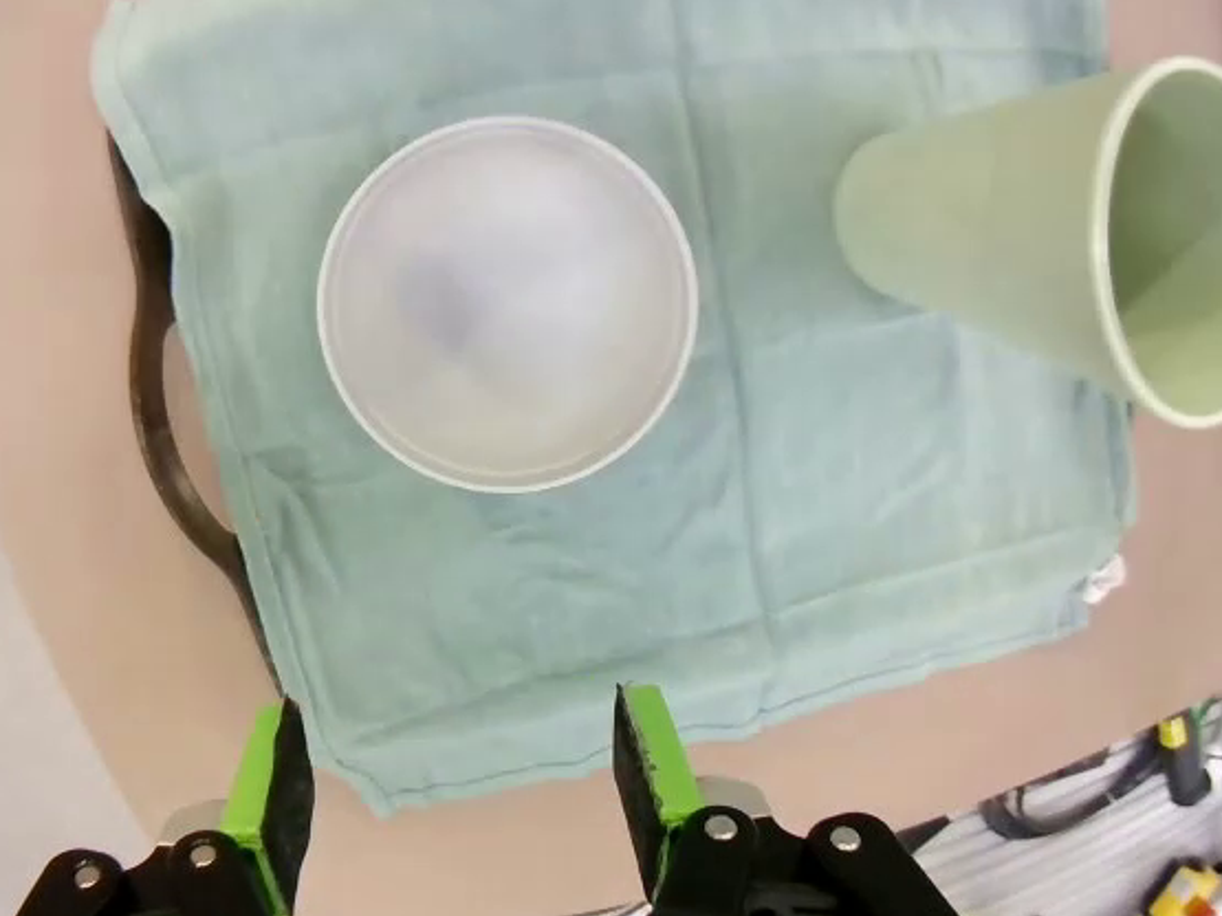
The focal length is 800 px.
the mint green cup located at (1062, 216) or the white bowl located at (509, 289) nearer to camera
mint green cup
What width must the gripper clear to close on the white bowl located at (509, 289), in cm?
11.8
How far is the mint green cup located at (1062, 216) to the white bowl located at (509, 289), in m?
0.187
